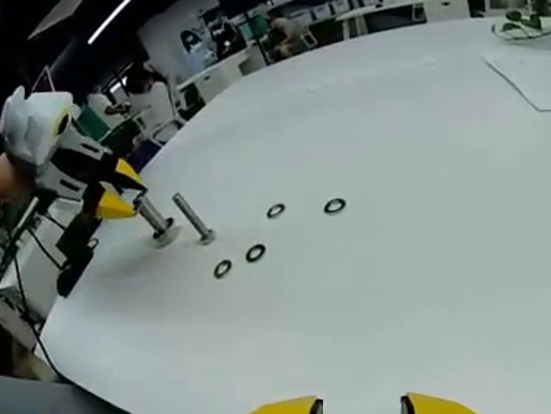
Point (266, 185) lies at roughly 35.1 cm from the camera.
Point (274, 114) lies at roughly 56.3 cm from the camera.
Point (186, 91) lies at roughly 381.9 cm from the camera.
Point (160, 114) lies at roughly 249.2 cm from the camera.
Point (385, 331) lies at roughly 15.3 cm from the camera.
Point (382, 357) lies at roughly 14.1 cm from the camera.
